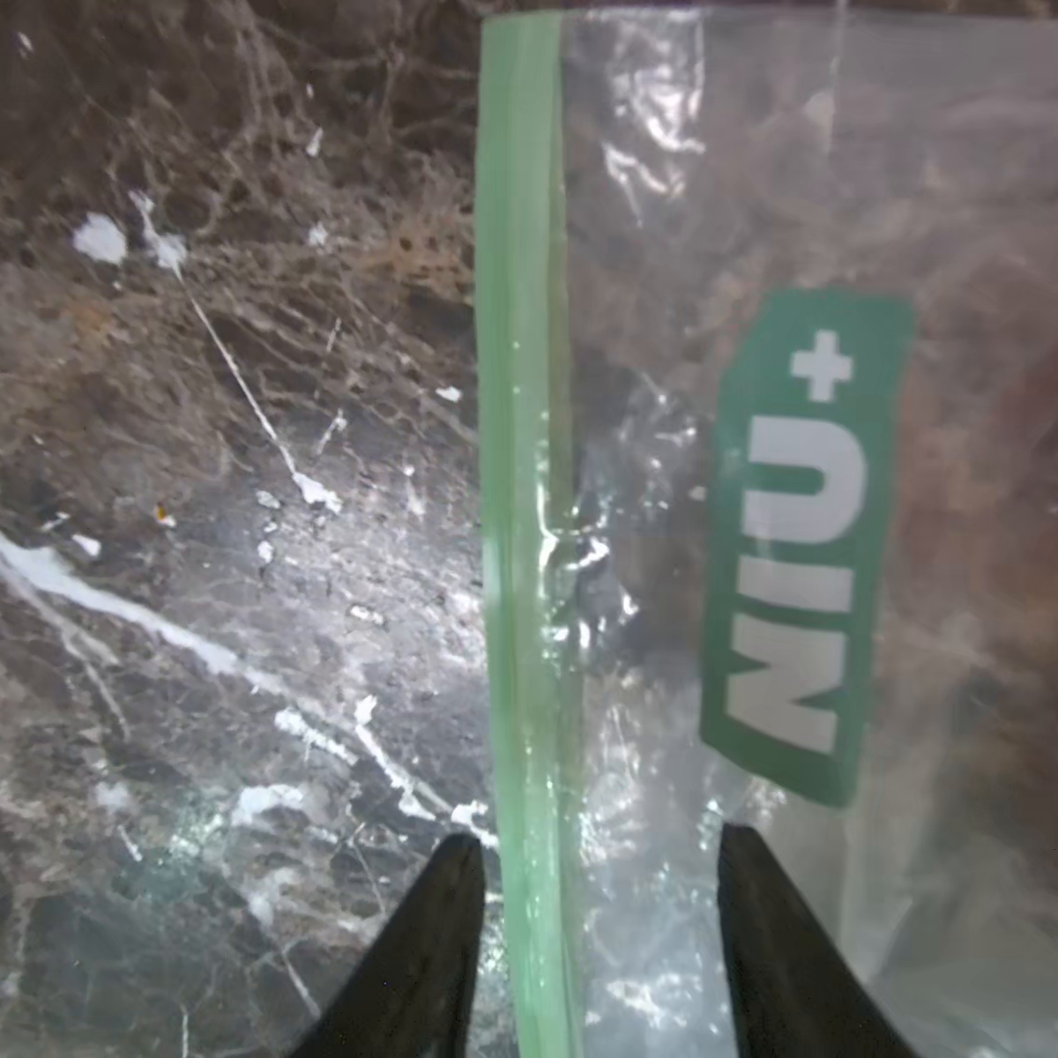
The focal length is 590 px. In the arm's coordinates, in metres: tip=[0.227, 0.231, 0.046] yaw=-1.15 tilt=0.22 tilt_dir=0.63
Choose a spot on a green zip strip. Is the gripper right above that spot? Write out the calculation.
Green zip strip: pixel (517, 733)
Spot straight below the gripper: (611, 730)
Gap right in the image ≈ -0.021 m
Gap up in the image ≈ 0.000 m
Image right, in the arm's axes = (cos(yaw), sin(yaw)) = (cos(-1.15), sin(-1.15)) = (0.408, -0.913)
Image up, in the arm's axes = (-sin(yaw), cos(yaw)) = (0.913, 0.408)
Move = gap right · image right + gap up · image up = -0.021 · (0.408, -0.913) + 0.000 · (0.913, 0.408) = (-0.009, 0.019) m
Target = tip + move = (0.227, 0.231) + (-0.009, 0.019) = (0.218, 0.250) m
Distance to move = √((-0.009)² + 0.019²) = 0.021 m
Lined up (within 0.02 m)? 0.021 ≥ 0.02, so no
